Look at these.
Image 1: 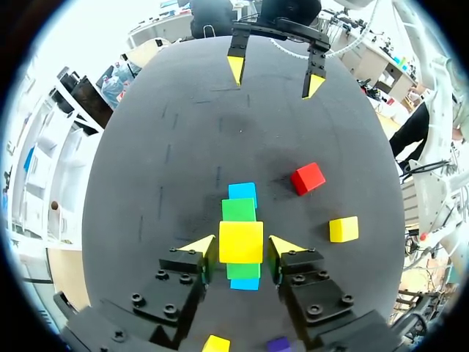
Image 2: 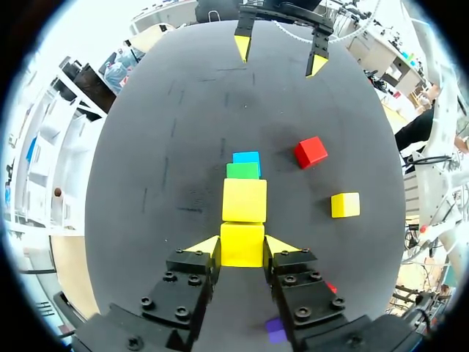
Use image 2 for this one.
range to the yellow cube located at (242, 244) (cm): 9.4
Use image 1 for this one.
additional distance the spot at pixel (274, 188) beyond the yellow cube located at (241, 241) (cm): 10.0
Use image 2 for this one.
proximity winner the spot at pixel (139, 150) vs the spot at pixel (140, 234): spot at pixel (140, 234)
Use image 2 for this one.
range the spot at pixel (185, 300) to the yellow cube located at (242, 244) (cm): 5.3
